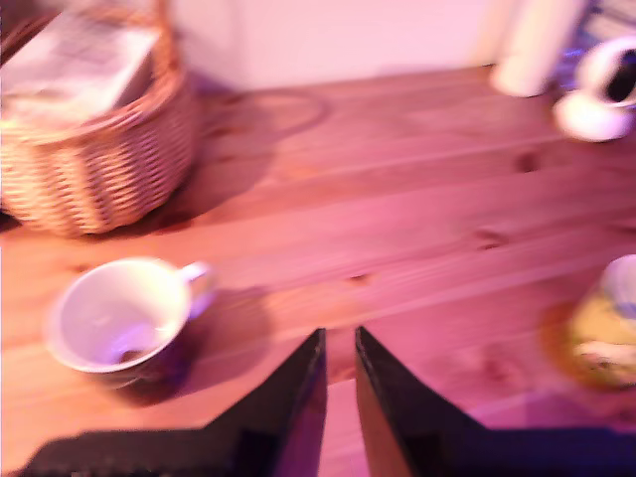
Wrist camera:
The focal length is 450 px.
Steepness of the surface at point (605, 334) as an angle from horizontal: 85°
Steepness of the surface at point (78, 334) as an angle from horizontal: 83°
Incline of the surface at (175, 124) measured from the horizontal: 89°
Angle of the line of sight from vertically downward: 41°
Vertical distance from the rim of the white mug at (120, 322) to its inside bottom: 74 mm
